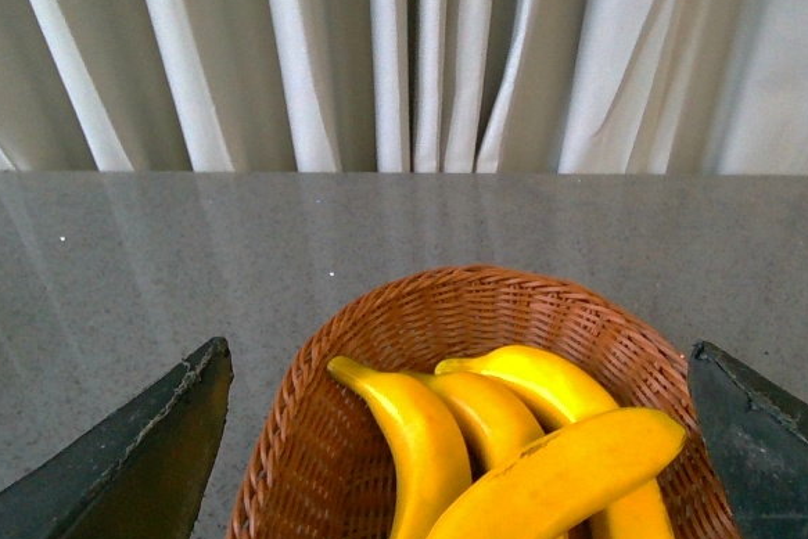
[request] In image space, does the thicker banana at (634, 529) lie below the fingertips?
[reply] Yes.
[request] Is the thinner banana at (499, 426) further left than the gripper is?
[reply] no
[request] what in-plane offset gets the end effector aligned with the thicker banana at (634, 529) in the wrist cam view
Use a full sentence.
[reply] Aligning the claw with the thicker banana at (634, 529) in the gripper's own frame takes 93 millimeters to the right and 175 millimeters down.
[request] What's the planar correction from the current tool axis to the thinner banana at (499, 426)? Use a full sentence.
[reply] Aligning the claw with the thinner banana at (499, 426) in the tool frame takes 38 millimeters to the right and 170 millimeters down.
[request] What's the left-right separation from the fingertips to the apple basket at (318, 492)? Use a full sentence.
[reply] Lining my fingers up with the apple basket at (318, 492) takes a sideways move of 60 millimeters to the left.
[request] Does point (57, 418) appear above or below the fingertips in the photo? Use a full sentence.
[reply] In the photo, point (57, 418) is below the fingertips.
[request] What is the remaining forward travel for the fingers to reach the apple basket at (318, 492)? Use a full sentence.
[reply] Moving straight along its axis, the tool tip reaches the level of the apple basket at (318, 492) after 110 millimeters.
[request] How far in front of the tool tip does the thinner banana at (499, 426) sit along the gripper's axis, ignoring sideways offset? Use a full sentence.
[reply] Along the gripper's pointing direction, the thinner banana at (499, 426) lies ahead of the fingertips by 130 millimeters.
